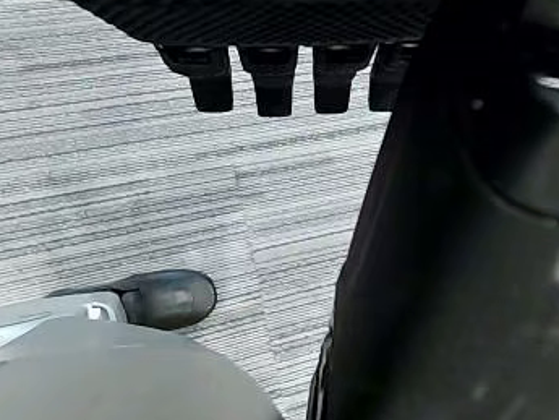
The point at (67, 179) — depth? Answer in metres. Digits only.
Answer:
0.590
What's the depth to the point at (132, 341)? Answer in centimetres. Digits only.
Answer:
20.3
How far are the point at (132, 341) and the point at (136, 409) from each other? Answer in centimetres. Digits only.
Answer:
10.2
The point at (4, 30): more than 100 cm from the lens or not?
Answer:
No
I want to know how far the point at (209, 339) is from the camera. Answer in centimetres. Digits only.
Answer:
59.3
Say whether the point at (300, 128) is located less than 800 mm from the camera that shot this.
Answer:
Yes
